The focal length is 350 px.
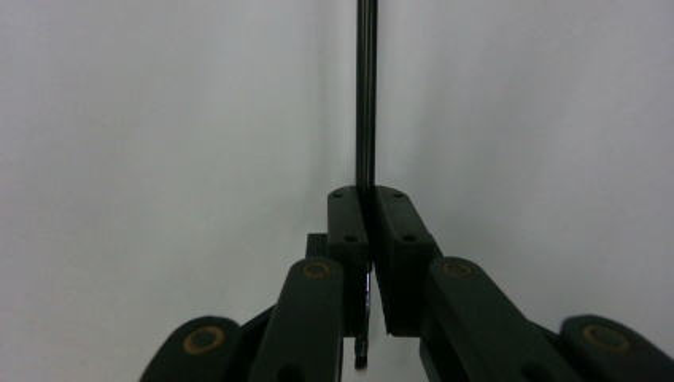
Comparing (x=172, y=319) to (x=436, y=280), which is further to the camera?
(x=172, y=319)

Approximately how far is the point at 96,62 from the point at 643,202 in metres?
0.195

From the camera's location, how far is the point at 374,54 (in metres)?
0.107

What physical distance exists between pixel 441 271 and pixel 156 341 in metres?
0.107

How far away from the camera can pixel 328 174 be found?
0.387 ft

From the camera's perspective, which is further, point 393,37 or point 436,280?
point 393,37

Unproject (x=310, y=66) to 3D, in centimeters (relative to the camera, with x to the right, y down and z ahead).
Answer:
(-0.9, -4.2, 11.4)

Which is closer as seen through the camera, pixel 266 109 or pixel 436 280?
pixel 436 280

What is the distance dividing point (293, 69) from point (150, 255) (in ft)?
0.262

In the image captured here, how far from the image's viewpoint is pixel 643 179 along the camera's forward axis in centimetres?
12.4

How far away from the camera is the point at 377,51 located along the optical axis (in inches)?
4.52

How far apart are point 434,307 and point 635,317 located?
11.8 centimetres

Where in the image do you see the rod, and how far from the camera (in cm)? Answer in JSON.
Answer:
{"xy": [366, 96], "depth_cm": 10.6}

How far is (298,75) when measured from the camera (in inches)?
4.50

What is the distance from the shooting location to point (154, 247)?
11.8 centimetres

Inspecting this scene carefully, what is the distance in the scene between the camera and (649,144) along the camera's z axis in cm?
12.3

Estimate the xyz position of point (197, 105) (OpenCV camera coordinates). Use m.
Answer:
(-0.046, -0.028, 0.114)

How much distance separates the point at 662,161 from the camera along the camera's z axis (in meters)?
0.123
